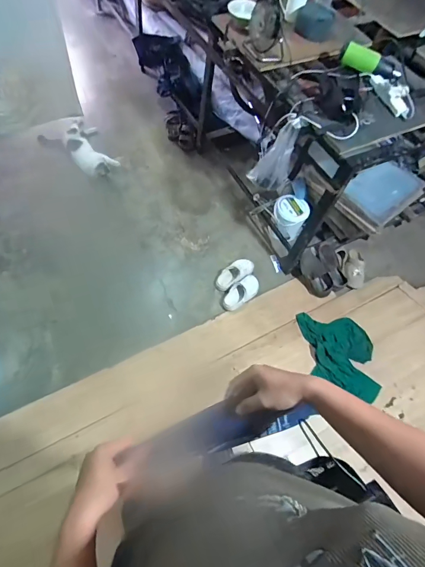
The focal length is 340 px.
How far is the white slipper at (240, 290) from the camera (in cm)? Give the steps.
Opposite edges: (221, 305), (258, 280)
Real size parallel to the image plane ≈ 23.0 cm
Apparent size = √((258 - 221)² + (305 - 280)²) = 45 px
Distance = focal length · real size / apparent size = 340 · 23.0 / 45 = 173.8 cm
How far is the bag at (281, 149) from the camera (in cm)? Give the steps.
Opposite edges: (306, 124), (259, 187)
Real size parallel to the image plane ≈ 30.4 cm
Apparent size = √((306 - 259)² + (187 - 124)²) = 79 px
Distance = focal length · real size / apparent size = 340 · 30.4 / 79 = 130.8 cm
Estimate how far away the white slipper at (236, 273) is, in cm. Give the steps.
Opposite edges: (215, 286), (252, 262)
Real size parallel to the image plane ≈ 24.1 cm
Apparent size = √((252 - 215)² + (286 - 262)²) = 44 px
Distance = focal length · real size / apparent size = 340 · 24.1 / 44 = 186.2 cm
